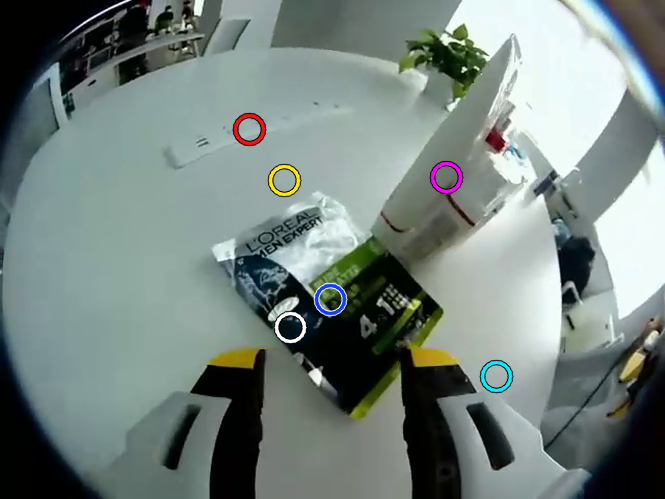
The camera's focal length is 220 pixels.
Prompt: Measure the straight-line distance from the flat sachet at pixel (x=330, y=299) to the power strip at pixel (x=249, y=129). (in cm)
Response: 22.2

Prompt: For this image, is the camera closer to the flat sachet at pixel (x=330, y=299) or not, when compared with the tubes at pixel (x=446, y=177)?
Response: no

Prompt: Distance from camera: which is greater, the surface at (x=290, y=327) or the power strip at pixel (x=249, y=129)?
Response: power strip at pixel (x=249, y=129)

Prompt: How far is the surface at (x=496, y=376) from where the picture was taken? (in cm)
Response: 15.3

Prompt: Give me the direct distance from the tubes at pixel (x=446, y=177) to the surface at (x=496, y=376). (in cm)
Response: 20.5

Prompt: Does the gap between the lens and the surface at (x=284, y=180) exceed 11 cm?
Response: yes

